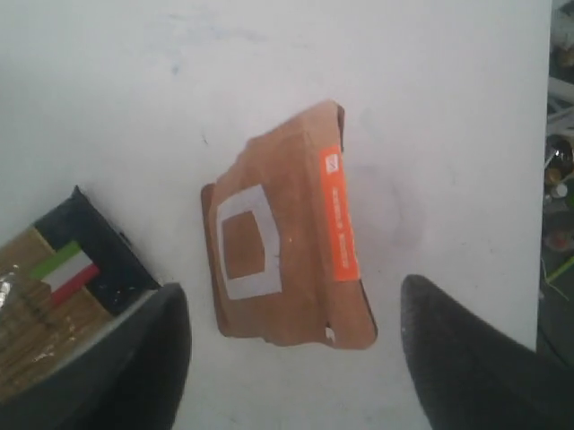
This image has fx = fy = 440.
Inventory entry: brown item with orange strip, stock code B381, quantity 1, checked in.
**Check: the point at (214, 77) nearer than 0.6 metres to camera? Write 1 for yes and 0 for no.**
1

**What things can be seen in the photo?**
There is a brown block-like object with a pale patch and an orange strip, a dark and brown item with a green, white and red mark, two dark gripper fingers, a pale surface, and some dark clutter at the right edge.

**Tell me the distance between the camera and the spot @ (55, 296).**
0.304 metres.

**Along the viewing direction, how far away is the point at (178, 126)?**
0.383 metres.

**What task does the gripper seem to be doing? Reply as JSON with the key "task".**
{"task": "reaching toward an object on a pale surface, probably to pick it up"}

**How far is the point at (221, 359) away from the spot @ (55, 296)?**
0.129 metres.

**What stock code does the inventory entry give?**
The stock code in the entry is B381.

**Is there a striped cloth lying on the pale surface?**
No, there is no striped cloth on the surface.

